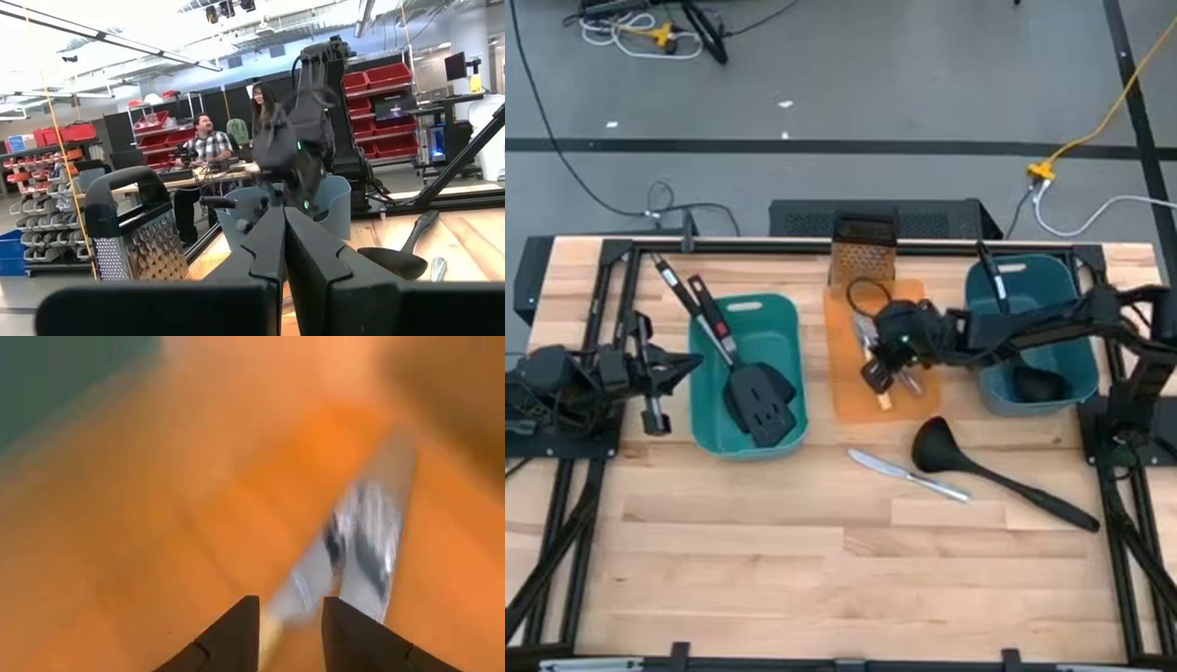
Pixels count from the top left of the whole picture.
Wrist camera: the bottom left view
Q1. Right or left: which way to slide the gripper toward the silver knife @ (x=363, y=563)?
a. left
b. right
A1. b.

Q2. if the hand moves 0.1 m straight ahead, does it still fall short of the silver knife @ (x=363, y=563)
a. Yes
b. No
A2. b.

